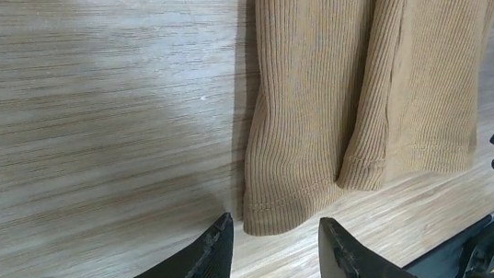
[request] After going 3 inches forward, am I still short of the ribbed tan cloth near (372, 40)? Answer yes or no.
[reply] No
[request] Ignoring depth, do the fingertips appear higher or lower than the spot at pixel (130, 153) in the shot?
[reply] Lower
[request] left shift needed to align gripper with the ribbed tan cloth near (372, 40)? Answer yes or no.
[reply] No
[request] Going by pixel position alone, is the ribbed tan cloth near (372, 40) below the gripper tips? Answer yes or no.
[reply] No
